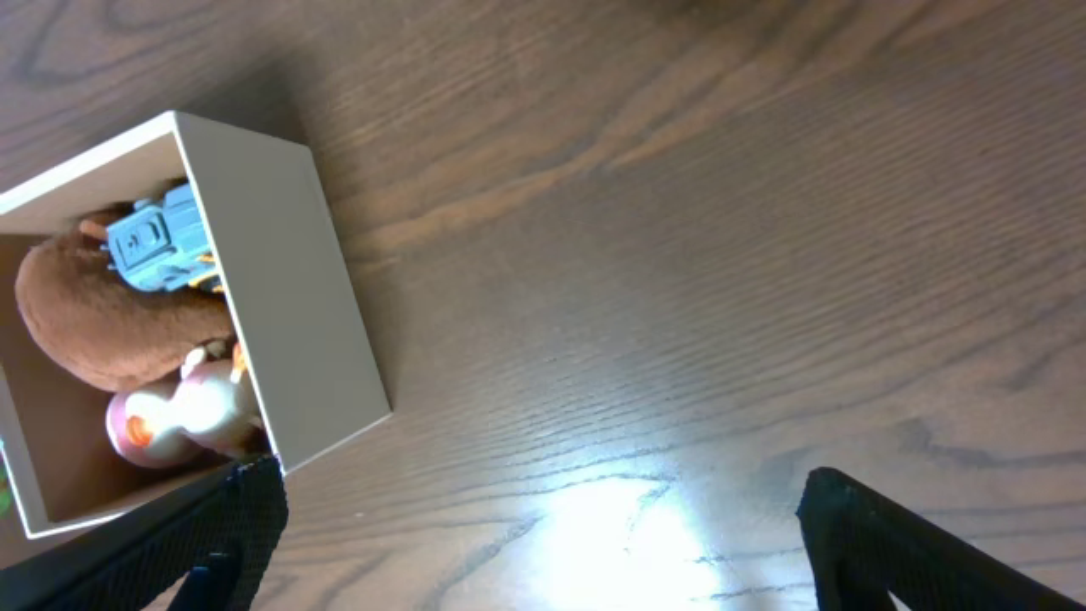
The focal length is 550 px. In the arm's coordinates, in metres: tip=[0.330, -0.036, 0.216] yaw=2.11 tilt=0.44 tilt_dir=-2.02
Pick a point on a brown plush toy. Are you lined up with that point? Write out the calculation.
Brown plush toy: at (119, 333)
Going straight down, the gripper lands at: (641, 339)
Error right in the picture ~ -0.291 m
Error up in the picture ~ 0.002 m
Picture right, in the arm's axes = (cos(yaw), sin(yaw)) = (cos(2.11), sin(2.11)) = (-0.513, 0.858)
Picture up, in the arm's axes = (-sin(yaw), cos(yaw)) = (-0.858, -0.513)
Move = error right * picture right + error up * picture up = -0.291 * (-0.513, 0.858) + 0.002 * (-0.858, -0.513) = (0.148, -0.251) m
New position = tip + move = (0.330, -0.036) + (0.148, -0.251) = (0.478, -0.287) m
Distance to move = sqrt(0.148**2 + (-0.251)**2) = 0.291 m
Lined up (within 0.02 m)? 0.291 >= 0.02, so no
